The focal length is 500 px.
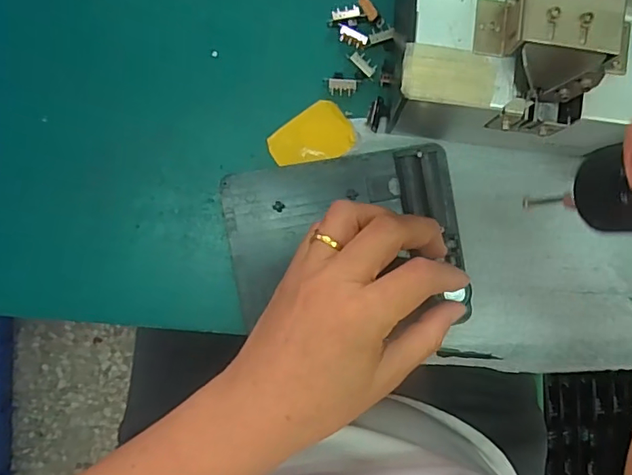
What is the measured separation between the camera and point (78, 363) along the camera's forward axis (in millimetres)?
1057

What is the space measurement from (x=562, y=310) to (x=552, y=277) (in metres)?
0.02

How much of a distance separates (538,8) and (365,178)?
13.2 cm

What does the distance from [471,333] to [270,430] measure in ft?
0.45

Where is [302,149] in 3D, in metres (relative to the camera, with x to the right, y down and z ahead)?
(-0.006, -0.052, 0.304)

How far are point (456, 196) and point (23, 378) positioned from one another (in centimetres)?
103.5

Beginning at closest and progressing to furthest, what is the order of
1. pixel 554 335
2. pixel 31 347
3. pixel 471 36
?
pixel 471 36, pixel 554 335, pixel 31 347

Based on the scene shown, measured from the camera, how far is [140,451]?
0.26 meters

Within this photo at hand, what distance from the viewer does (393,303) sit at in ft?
0.76

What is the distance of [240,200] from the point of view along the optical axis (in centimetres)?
30.2

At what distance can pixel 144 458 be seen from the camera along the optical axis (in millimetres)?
253

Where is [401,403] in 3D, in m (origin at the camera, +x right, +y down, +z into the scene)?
(0.078, 0.149, 0.440)

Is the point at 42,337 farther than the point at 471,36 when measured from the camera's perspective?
Yes

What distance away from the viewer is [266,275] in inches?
11.94

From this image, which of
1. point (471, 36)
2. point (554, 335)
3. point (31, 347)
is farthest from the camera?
point (31, 347)

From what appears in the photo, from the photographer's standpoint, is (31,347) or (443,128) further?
(31,347)

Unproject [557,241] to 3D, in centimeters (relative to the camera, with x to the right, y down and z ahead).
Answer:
(15.1, 0.2, 29.5)

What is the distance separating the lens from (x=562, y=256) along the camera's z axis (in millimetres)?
296

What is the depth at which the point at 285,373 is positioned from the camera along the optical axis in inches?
9.37

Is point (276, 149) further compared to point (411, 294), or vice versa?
point (276, 149)

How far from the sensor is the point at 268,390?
24.0 centimetres

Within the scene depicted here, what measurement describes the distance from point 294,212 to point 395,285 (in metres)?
0.09

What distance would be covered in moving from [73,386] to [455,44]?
3.465ft
